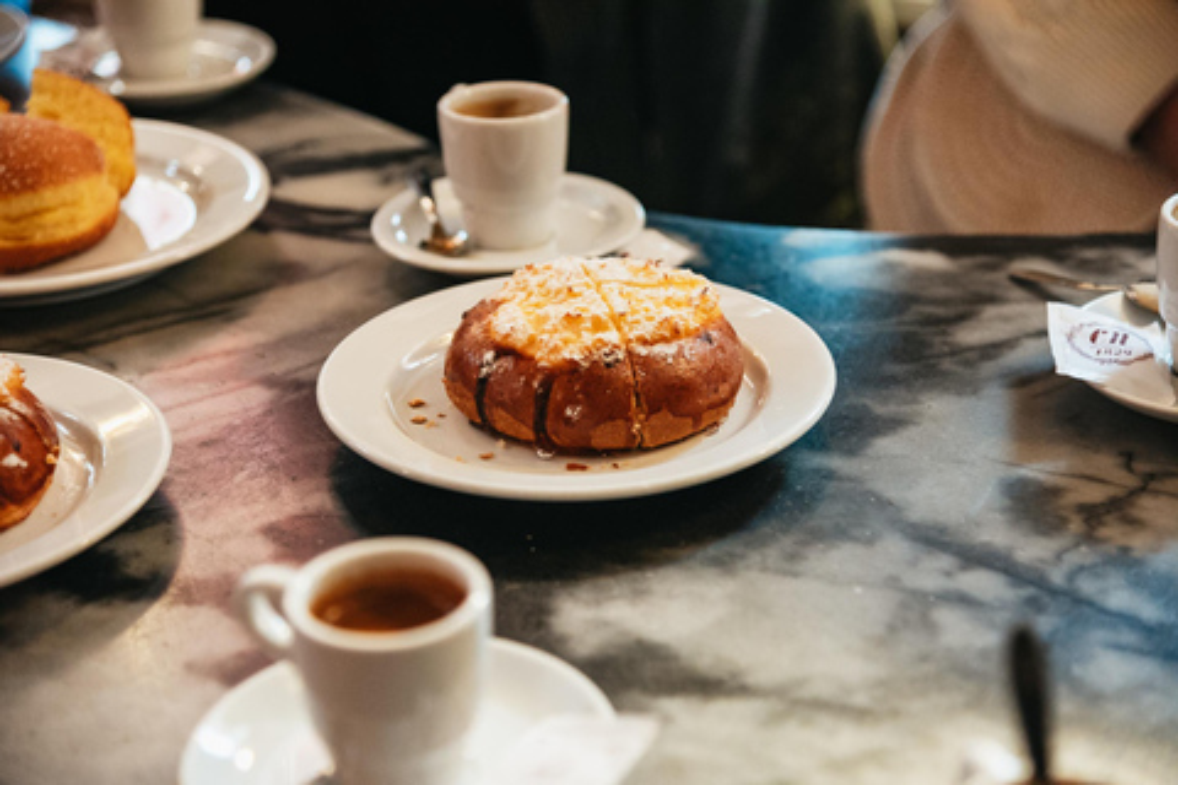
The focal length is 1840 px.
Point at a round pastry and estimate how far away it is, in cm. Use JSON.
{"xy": [597, 356], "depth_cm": 63.9}
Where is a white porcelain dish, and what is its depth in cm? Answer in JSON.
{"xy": [519, 472], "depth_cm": 63.7}
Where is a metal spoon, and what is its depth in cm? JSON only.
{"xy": [1088, 285], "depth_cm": 77.5}
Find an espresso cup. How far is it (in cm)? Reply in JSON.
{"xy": [506, 158], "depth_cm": 80.3}
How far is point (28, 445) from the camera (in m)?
0.608
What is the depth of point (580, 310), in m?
0.654
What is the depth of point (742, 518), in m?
0.627
